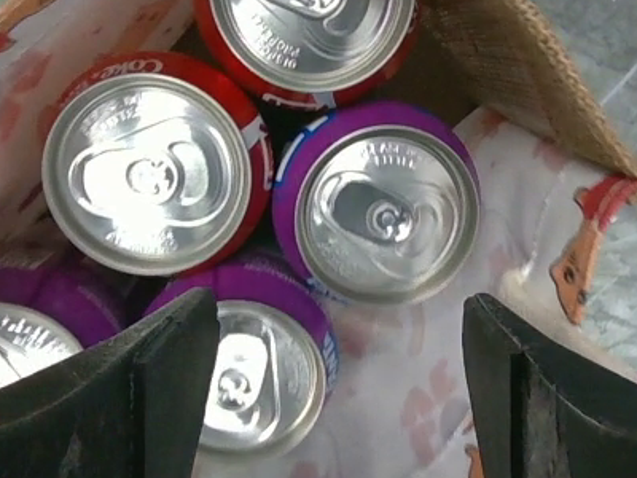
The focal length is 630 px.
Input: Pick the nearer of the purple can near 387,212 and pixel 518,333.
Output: Pixel 518,333.
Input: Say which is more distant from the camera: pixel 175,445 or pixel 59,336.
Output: Pixel 59,336.
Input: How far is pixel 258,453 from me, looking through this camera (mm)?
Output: Approx. 196 mm.
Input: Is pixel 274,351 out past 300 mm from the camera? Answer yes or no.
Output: No.
